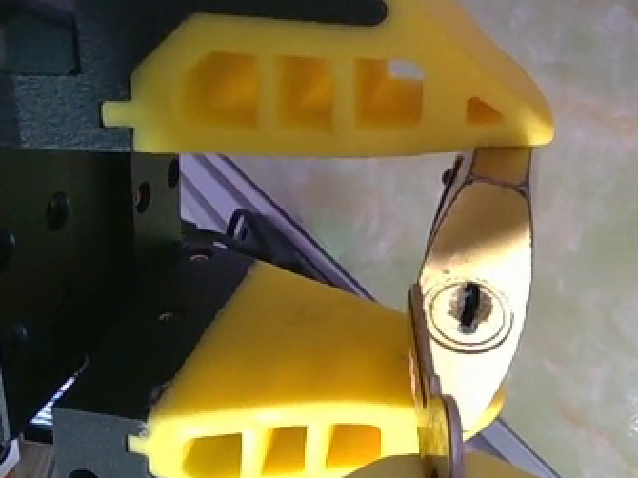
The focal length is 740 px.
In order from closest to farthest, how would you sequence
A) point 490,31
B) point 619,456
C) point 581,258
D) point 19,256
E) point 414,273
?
point 19,256, point 619,456, point 581,258, point 490,31, point 414,273

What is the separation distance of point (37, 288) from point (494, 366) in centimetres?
7.4

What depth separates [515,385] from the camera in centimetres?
34.1

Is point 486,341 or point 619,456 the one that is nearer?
point 486,341

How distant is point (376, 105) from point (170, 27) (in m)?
0.03

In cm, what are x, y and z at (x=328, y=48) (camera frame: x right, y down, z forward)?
(0.1, -2.6, 10.0)

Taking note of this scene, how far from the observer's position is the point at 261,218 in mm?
552

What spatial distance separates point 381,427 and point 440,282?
3.2 centimetres

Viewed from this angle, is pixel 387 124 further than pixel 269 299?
No

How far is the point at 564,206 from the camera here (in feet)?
1.08

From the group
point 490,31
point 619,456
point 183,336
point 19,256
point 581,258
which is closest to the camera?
point 19,256

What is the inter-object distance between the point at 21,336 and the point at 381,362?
59 mm

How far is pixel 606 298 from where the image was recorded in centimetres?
30.4

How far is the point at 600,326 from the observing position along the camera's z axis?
0.30 meters

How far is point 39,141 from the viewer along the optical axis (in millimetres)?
102

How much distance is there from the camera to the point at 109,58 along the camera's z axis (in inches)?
3.84

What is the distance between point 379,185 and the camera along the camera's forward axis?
44.9cm

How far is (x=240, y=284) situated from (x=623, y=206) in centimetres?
20.5

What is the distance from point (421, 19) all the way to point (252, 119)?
27mm

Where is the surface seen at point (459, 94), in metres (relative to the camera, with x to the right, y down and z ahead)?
(0.020, -0.021, 0.106)

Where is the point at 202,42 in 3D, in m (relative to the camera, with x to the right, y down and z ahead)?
(-0.015, -0.025, 0.098)

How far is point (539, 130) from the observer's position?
10.9 cm

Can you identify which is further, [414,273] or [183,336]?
[414,273]
